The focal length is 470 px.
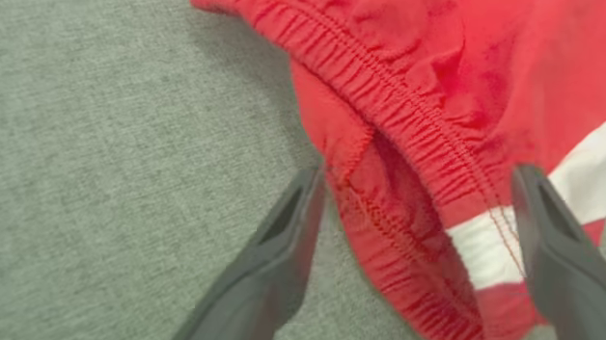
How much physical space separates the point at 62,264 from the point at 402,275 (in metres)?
0.09

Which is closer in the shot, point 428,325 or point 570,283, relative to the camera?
point 570,283

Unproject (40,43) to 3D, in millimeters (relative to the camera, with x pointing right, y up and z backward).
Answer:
(-85, 42, -174)

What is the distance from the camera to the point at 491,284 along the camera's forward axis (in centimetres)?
11.9

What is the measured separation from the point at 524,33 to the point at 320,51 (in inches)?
2.93

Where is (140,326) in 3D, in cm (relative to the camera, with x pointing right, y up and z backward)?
(-4.1, -4.1, -13.4)

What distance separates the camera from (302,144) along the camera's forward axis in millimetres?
169

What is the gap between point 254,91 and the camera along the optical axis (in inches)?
6.97

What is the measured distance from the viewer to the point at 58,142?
15.6 centimetres

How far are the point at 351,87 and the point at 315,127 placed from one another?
18mm

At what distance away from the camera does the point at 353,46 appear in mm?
150

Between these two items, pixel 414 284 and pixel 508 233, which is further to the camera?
pixel 414 284

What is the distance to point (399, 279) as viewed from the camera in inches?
5.68

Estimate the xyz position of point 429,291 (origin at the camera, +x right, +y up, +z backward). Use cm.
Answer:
(3.9, -3.8, -14.1)

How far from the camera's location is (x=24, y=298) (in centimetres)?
13.3

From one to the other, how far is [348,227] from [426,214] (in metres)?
0.03

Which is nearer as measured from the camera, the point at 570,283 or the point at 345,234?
the point at 570,283

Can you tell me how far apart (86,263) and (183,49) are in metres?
0.08

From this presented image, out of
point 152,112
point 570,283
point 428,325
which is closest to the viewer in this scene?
point 570,283

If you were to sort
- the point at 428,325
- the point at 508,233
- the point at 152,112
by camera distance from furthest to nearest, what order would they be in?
the point at 152,112 → the point at 428,325 → the point at 508,233

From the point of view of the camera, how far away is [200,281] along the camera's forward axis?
0.14 metres

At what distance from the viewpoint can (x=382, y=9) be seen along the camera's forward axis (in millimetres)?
152

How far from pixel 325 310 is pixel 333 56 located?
0.08m
